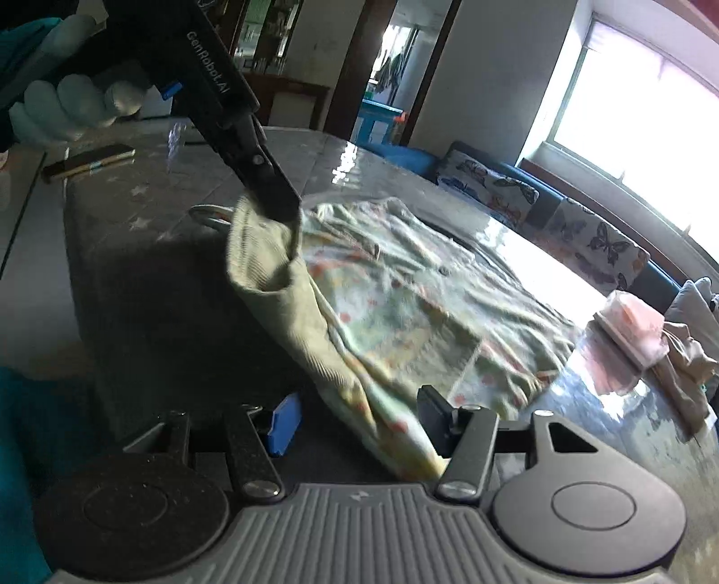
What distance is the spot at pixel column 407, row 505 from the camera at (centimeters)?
Somewhere near 5.1 cm.
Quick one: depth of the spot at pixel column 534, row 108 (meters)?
1.596 m or so.
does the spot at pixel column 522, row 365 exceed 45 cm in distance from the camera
nope
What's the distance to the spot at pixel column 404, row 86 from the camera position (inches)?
About 143.2 in from the camera.
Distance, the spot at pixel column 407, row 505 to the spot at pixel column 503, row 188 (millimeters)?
Just about 1979 mm.
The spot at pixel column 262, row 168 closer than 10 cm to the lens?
nope
